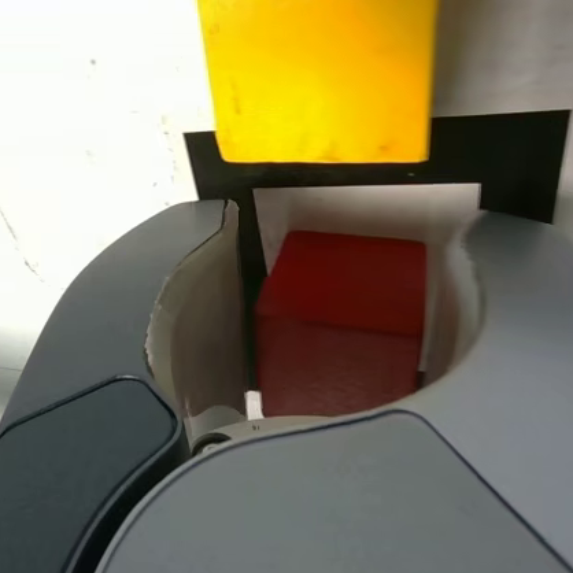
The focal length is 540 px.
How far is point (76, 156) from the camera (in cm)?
17.0
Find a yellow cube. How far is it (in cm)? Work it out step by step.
Position in the image: (315, 14)
Opposite edges: (204, 44), (432, 44)
Size in pixels = 432 - 204 = 228 px
Physical size ≈ 3.9 cm
Distance from the camera = focal length * physical size / size in pixels = 540 * 3.9 / 228 = 9.2 cm
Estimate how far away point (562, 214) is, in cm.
13.6
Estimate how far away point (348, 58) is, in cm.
9.2
